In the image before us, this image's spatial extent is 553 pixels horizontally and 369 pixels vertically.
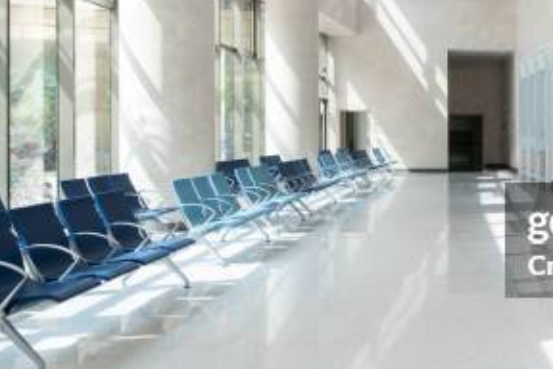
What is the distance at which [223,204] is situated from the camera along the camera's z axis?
9.54m

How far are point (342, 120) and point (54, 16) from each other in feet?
54.3

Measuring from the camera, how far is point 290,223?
12.3m

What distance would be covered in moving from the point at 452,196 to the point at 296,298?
1017 centimetres

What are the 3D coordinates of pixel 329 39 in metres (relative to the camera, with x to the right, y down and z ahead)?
(1.47, -4.07, 26.01)

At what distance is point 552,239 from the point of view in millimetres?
10274

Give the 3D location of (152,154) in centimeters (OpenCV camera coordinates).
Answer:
(-138, -34, 1076)

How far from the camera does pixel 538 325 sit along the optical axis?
569 centimetres

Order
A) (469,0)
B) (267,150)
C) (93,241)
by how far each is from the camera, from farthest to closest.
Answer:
(469,0)
(267,150)
(93,241)

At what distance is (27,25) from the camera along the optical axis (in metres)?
9.83

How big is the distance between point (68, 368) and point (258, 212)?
471 centimetres

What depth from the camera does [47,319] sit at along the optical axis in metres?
6.36

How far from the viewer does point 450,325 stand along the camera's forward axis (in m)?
5.77

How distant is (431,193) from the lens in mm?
17572

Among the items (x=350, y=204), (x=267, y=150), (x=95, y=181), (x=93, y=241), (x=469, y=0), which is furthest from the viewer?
(x=469, y=0)

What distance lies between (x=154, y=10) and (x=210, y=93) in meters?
1.20

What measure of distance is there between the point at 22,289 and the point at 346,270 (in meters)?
3.53

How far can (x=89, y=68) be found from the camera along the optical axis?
36.8 ft

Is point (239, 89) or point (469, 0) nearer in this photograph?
point (239, 89)

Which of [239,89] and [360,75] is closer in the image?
[239,89]

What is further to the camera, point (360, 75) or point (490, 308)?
point (360, 75)

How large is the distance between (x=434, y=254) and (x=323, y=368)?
4422mm

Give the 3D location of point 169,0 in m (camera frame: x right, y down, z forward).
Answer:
(-1.19, -2.06, 10.55)
